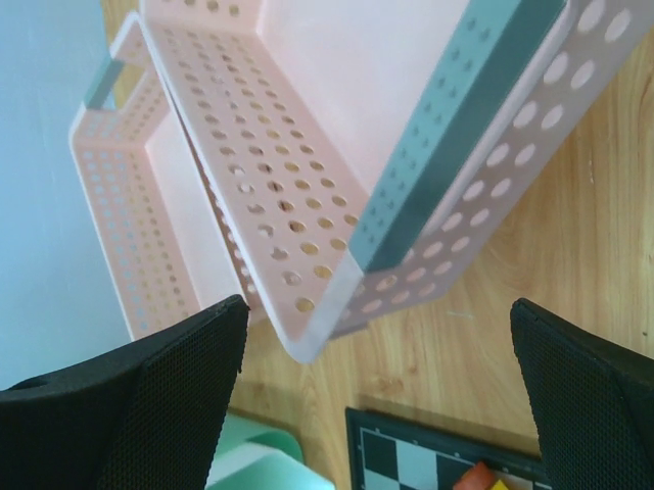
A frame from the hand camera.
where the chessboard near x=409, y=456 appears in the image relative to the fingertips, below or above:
Below
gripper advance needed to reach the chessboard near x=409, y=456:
0.5 inches
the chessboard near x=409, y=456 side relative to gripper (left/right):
Right
